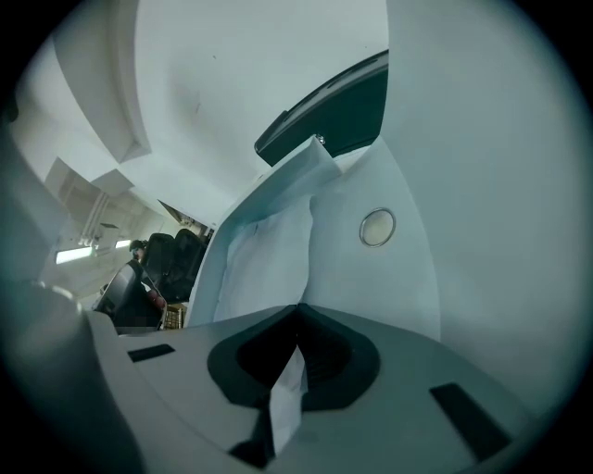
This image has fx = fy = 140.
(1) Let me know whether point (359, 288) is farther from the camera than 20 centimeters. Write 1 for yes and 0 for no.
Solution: 0
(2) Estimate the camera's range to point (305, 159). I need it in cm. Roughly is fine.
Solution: The depth is 12 centimeters.
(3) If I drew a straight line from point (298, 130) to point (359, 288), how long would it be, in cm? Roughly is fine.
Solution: It's about 19 centimeters.
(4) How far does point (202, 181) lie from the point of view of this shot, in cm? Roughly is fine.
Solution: Around 73 centimeters.
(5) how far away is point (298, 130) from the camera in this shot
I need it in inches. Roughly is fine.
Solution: It's roughly 6 inches from the lens.
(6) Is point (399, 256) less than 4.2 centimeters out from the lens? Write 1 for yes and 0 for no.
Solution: 0
